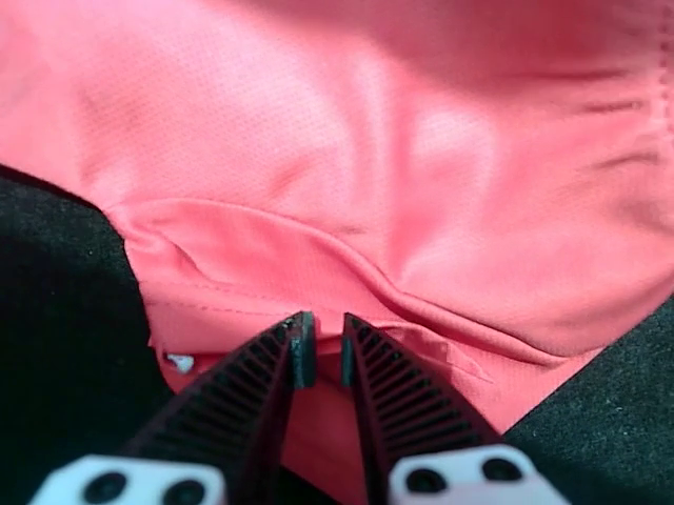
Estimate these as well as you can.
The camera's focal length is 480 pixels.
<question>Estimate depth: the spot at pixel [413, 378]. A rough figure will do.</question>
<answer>approximately 10 cm</answer>
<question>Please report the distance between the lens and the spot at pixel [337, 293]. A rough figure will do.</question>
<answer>approximately 15 cm</answer>
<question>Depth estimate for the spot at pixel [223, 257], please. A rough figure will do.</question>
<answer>approximately 15 cm</answer>
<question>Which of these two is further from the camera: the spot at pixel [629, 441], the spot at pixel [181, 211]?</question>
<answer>the spot at pixel [629, 441]</answer>
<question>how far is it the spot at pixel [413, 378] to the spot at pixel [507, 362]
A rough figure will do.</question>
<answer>approximately 6 cm</answer>
